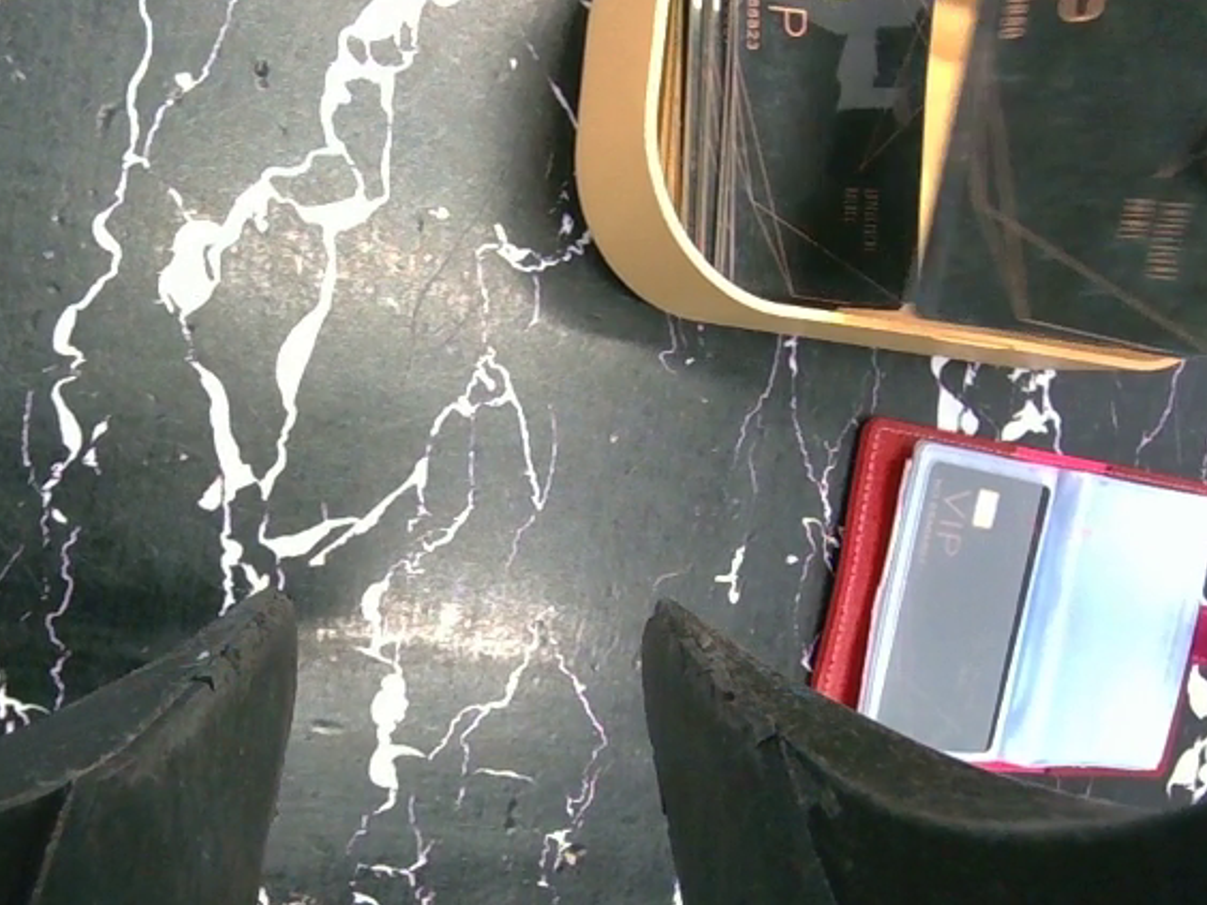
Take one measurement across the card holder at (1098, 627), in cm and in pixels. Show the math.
True size ~ 10.0 cm
Opposite edges: (1035, 771), (1097, 462)
Size in pixels = sqrt((1097 - 1035)**2 + (771 - 462)**2) = 315 px
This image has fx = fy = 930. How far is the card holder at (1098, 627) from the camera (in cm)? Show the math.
Depth = focal length * true size / size in pixels = 930 * 10.0 / 315 = 29.5 cm
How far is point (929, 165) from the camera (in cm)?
22.3
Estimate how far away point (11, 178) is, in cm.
18.4
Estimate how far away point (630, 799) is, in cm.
25.5
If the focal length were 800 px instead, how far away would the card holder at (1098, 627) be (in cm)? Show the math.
Depth = focal length * true size / size in pixels = 800 * 10.0 / 315 = 25.4 cm
